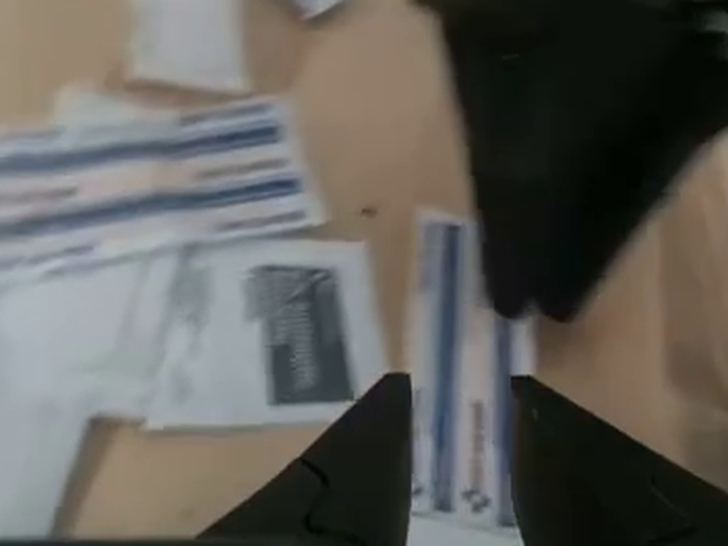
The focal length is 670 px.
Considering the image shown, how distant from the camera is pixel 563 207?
0.530 feet

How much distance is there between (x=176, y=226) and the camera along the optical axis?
16.8 centimetres

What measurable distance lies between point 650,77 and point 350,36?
11.3 centimetres

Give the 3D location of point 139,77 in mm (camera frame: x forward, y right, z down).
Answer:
(193, -64, -55)

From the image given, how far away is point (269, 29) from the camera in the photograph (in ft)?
0.72

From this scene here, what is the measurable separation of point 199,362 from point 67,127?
73 millimetres

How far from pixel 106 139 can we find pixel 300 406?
86mm

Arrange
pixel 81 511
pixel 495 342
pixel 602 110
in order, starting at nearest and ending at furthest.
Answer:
pixel 81 511 → pixel 602 110 → pixel 495 342

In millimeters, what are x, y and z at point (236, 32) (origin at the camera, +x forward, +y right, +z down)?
(216, -40, -77)

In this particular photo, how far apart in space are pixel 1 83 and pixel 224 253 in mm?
74

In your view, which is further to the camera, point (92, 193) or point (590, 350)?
point (590, 350)

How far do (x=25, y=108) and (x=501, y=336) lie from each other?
13.8 centimetres

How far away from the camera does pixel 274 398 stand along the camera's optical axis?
0.15 m

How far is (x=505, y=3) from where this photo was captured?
0.473ft

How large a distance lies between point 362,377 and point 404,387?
0.07 metres

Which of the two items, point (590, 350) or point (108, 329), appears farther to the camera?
point (590, 350)

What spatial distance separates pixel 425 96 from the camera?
227mm

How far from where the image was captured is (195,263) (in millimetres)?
166

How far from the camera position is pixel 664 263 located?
0.721 ft

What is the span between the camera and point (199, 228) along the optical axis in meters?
0.17

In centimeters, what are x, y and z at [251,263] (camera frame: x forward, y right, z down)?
(17.0, -2.8, -0.2)

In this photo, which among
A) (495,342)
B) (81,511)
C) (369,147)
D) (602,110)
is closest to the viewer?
(81,511)

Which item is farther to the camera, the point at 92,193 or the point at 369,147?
the point at 369,147
